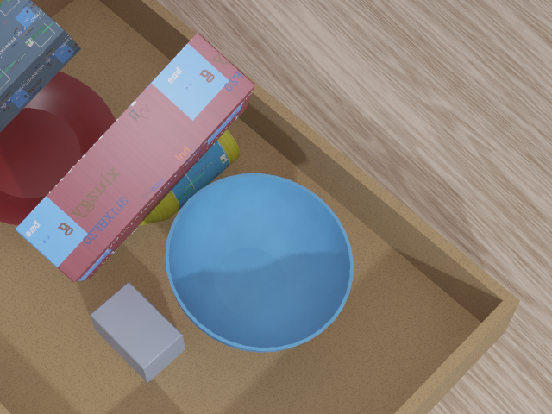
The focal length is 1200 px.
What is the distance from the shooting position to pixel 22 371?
112.7 cm

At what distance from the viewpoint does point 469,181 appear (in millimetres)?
1226

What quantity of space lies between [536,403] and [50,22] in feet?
1.904

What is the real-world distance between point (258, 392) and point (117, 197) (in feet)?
0.809

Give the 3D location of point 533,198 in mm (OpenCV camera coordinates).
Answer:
(261, -8, 1217)

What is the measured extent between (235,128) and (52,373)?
0.316 m

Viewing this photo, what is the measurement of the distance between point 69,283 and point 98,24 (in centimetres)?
30.8

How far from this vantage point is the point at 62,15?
1.317m

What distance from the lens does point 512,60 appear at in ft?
4.249

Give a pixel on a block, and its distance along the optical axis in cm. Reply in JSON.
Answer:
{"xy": [138, 332], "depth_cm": 110.3}

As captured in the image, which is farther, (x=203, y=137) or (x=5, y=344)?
(x=5, y=344)

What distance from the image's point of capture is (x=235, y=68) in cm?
100.7

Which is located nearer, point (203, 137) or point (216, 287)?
point (203, 137)

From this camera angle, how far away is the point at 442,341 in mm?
1143

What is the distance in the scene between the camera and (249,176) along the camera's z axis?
1.106 metres

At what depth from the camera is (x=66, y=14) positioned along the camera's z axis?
4.323 ft

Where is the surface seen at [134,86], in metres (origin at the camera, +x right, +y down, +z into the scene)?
(-0.151, -0.128, 1.274)

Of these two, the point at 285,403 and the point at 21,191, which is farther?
the point at 21,191
